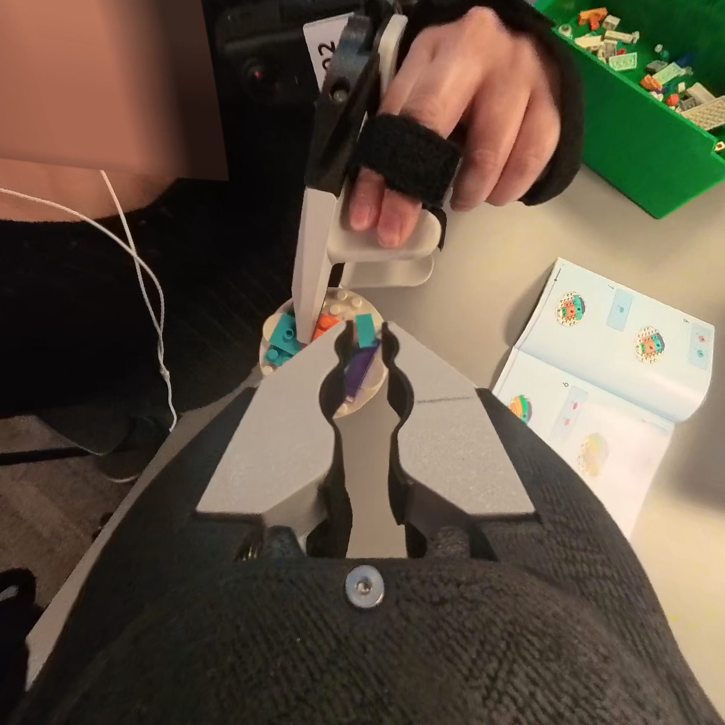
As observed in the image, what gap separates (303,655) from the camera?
0.045 m

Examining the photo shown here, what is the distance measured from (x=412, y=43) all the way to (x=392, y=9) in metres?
0.023

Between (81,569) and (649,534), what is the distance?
574 mm

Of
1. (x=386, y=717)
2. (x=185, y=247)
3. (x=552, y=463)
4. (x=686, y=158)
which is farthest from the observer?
(x=686, y=158)

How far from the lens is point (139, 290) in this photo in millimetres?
250

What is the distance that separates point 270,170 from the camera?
10.43 inches

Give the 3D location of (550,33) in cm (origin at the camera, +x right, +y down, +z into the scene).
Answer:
(7.2, -12.7, 12.4)

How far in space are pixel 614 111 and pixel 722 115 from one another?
0.562 feet

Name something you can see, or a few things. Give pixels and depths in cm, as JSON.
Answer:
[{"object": "green plastic bin", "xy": [644, 127], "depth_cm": 30.6}, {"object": "small teal brick", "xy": [366, 330], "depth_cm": 15.0}, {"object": "pale table", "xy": [466, 300], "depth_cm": 37.5}, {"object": "open paper booklet", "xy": [608, 369], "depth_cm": 33.1}]

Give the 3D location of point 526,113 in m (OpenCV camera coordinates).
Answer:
(0.068, -0.103, 0.135)

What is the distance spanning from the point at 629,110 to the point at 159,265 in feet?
1.439

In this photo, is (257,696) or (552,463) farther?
(552,463)

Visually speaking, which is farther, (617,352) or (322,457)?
(617,352)

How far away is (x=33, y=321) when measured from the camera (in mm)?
225

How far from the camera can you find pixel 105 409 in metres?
0.457

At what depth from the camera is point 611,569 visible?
56mm

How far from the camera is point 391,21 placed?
0.141 meters

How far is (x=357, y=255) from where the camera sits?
0.147 metres
